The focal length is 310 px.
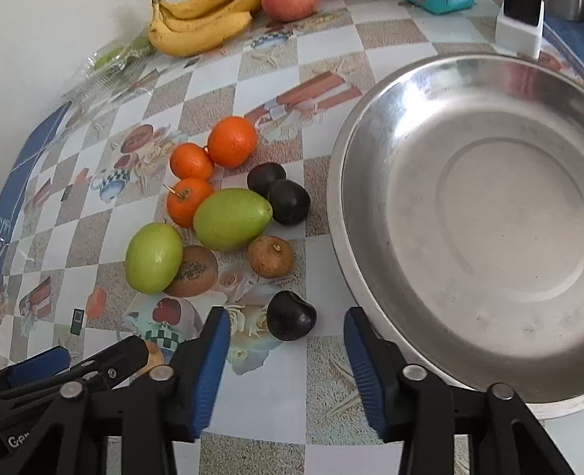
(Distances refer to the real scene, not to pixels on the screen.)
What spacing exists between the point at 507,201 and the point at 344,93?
151 mm

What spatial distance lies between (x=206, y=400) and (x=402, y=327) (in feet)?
0.282

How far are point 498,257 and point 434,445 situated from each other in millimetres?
132

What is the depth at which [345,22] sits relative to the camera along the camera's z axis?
0.912 ft

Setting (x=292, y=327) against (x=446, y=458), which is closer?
(x=446, y=458)

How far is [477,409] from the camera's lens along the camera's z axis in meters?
0.062

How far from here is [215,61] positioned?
31.9cm

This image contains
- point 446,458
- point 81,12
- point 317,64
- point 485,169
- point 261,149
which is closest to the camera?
point 446,458

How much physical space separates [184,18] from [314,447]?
514 mm

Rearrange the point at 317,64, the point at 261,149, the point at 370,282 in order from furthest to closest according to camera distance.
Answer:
1. the point at 317,64
2. the point at 261,149
3. the point at 370,282

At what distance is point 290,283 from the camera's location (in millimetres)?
180

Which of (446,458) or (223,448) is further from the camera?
(223,448)

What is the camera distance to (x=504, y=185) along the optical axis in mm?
159

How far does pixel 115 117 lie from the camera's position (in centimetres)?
35.4

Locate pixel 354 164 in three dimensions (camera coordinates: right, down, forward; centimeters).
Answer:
(3.6, -4.1, 17.0)

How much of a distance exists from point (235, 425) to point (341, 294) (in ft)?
0.323

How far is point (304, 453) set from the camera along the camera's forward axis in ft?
0.440

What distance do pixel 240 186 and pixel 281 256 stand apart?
81 millimetres

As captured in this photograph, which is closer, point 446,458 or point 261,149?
point 446,458

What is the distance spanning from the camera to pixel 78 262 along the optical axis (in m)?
0.257

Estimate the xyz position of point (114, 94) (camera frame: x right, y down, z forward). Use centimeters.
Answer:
(-29.1, -23.5, 40.7)

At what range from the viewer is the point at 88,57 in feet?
1.439

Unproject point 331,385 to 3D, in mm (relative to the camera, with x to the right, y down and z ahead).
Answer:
(21, 77, 148)
